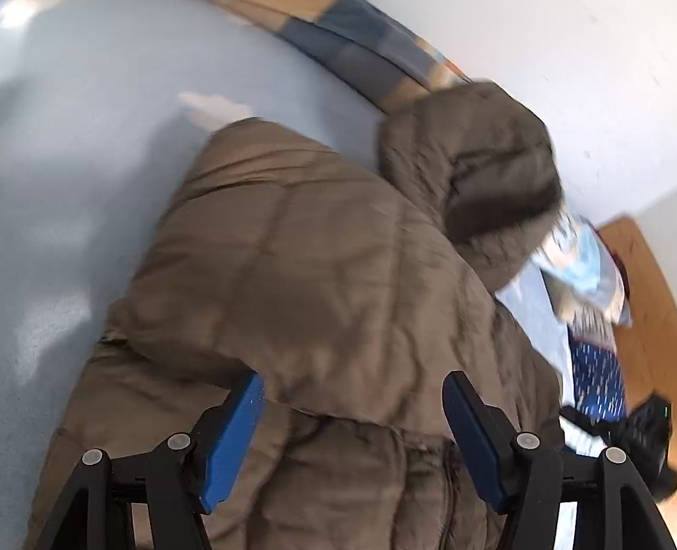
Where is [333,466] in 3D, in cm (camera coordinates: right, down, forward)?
(-0.4, 10.4, 15.3)

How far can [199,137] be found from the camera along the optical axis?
0.804 ft

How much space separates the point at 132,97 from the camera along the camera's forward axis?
213 millimetres

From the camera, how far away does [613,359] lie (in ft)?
2.22

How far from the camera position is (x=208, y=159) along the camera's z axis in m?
0.18

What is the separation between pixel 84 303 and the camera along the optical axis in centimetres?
13.8

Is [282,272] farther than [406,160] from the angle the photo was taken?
No

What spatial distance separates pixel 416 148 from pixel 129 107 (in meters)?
0.28

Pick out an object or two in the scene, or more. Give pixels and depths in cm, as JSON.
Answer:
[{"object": "zip", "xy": [448, 505], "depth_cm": 19.1}]

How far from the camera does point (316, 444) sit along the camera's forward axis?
157 mm

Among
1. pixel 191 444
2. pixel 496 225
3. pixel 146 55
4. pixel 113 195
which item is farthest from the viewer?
pixel 496 225

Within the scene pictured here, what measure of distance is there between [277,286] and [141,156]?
0.539ft

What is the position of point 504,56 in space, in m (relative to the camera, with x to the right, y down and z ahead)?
(0.496, -0.682, 0.725)

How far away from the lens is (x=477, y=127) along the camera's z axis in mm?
366

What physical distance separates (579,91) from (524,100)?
0.21m

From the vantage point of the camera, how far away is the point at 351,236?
0.18m

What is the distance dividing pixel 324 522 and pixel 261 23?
629mm

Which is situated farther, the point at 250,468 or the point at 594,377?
the point at 594,377
